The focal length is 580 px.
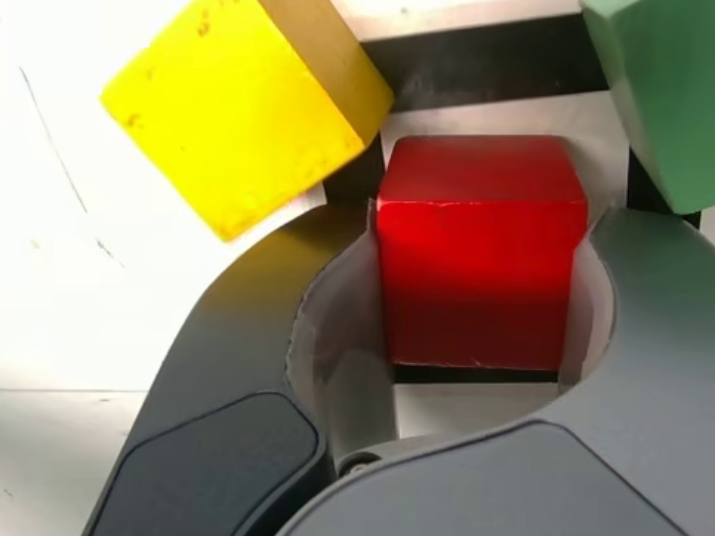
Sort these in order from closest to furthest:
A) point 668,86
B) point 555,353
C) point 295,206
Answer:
point 668,86
point 555,353
point 295,206

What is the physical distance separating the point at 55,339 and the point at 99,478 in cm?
7.5

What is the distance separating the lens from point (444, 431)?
0.20 metres

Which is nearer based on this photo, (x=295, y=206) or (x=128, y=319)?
(x=295, y=206)

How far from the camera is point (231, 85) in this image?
0.358ft

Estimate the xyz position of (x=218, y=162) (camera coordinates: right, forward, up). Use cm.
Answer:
(-2.8, 11.7, 2.1)

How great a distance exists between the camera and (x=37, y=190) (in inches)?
7.12

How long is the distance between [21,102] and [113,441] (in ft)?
0.45

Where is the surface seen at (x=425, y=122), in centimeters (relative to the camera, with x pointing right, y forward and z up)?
(1.7, 14.6, 3.7)

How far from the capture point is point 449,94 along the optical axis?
14.1 cm

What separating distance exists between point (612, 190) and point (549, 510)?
0.359ft

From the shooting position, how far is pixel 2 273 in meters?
0.20

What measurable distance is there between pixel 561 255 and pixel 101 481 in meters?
0.23

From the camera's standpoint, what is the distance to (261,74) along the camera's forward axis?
107 mm

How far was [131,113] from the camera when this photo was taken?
0.12 m

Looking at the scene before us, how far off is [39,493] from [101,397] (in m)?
0.08

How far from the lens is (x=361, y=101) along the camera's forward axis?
0.394 ft

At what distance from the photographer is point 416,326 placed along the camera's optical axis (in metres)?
0.12

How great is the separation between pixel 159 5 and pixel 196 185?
56mm

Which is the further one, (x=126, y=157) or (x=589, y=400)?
(x=126, y=157)

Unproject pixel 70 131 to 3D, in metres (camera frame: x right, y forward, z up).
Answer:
(-0.082, 0.168, 0.039)

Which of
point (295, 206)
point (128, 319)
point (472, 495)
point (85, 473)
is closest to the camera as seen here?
point (472, 495)

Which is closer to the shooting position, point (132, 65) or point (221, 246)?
point (132, 65)
